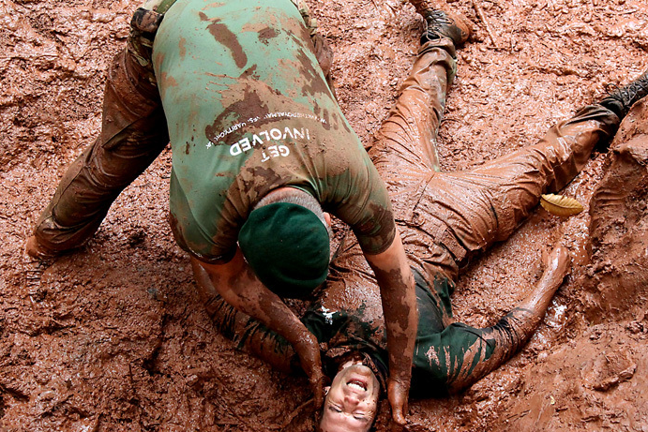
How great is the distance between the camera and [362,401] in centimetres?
292

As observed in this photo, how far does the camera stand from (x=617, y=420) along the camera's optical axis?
8.01 ft

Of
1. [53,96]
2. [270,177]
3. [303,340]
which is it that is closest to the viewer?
[270,177]

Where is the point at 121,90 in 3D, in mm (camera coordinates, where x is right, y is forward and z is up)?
(-882, 2880, 549)

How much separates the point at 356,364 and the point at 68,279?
158cm

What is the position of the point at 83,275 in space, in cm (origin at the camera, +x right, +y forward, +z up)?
(-126, 349, -31)

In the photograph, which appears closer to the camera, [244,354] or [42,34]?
[244,354]

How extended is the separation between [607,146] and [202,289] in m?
2.45

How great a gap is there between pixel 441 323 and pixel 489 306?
16.0 inches

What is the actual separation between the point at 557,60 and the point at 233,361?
271cm

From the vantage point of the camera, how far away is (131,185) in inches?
153

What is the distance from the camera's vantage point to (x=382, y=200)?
2.43 metres

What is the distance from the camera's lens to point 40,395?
3.13 m

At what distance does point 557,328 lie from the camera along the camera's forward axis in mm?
3300

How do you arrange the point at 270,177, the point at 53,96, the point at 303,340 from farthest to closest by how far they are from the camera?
the point at 53,96, the point at 303,340, the point at 270,177

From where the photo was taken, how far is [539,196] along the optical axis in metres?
3.60

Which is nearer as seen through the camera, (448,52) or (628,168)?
(628,168)

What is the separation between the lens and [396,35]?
174 inches

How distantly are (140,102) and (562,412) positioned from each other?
87.7 inches

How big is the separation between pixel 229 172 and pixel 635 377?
5.84 ft

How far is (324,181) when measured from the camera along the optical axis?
2.32m

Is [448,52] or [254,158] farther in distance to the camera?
[448,52]

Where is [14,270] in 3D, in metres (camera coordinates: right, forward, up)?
(-1.59, 3.43, -0.28)
